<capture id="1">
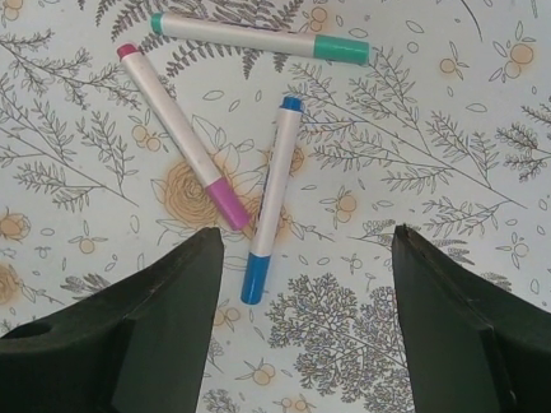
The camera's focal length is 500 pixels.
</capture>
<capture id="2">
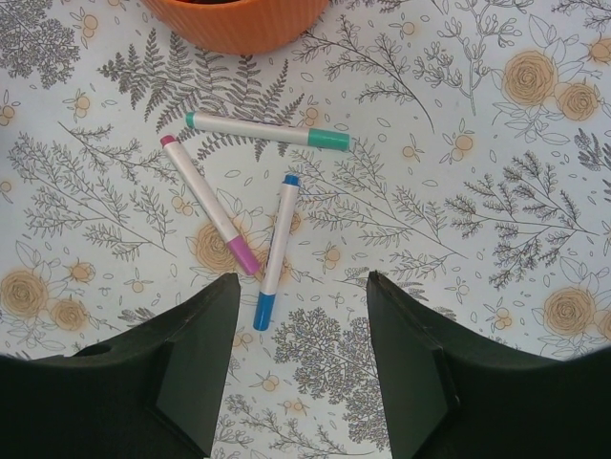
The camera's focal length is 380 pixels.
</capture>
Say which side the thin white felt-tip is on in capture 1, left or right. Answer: left
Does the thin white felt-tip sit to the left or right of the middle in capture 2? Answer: left
